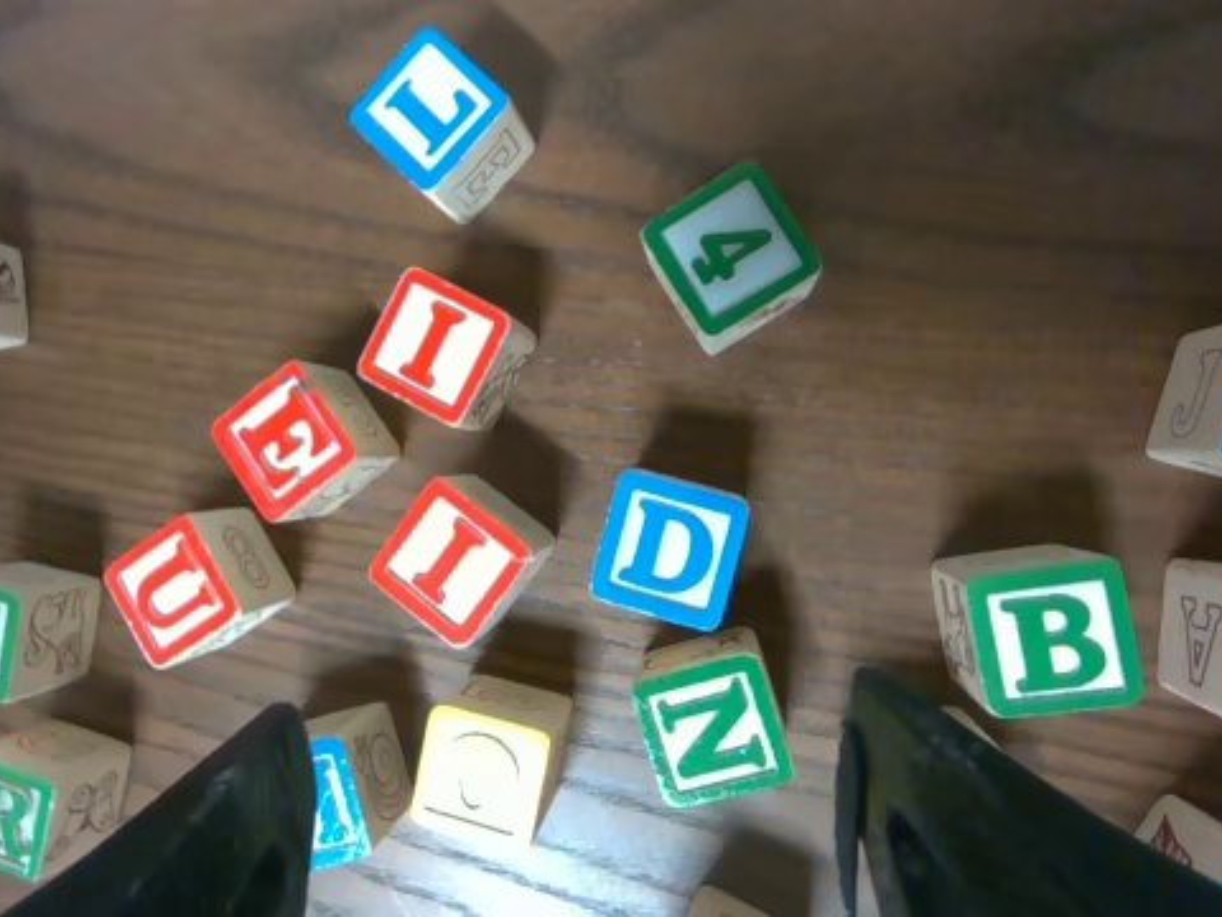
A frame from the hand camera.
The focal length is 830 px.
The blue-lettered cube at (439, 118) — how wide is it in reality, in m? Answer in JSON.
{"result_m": 0.039}
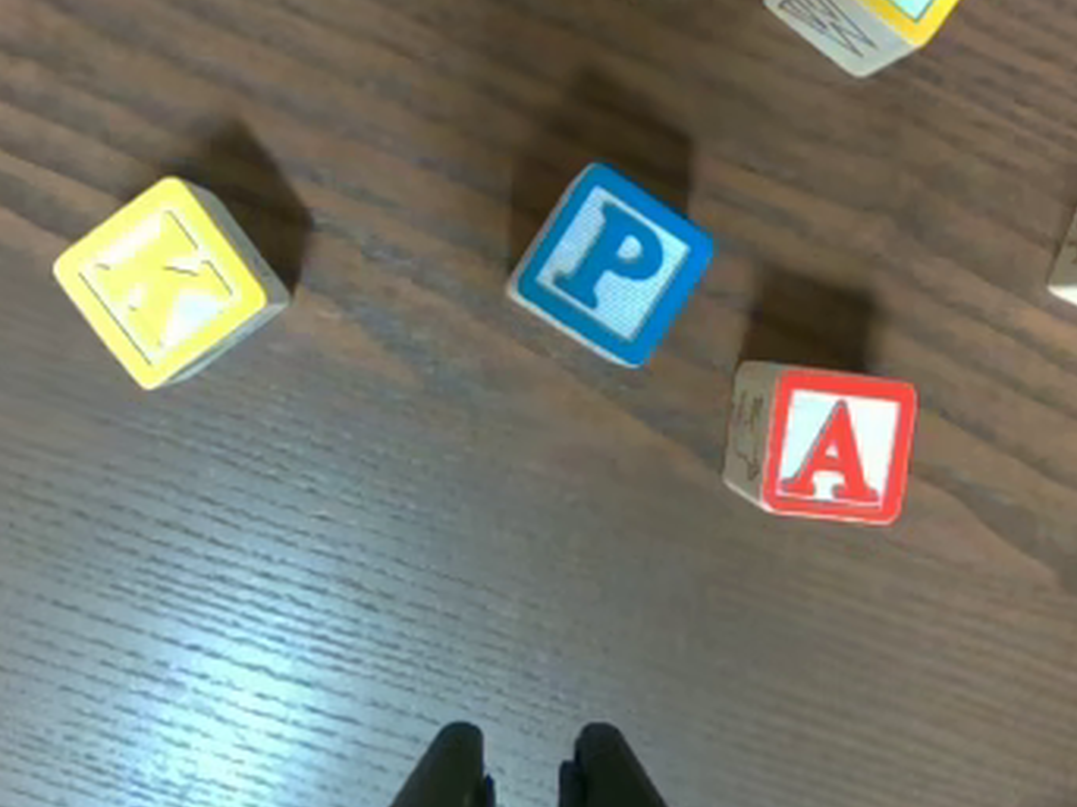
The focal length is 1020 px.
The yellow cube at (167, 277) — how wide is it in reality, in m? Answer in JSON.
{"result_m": 0.033}
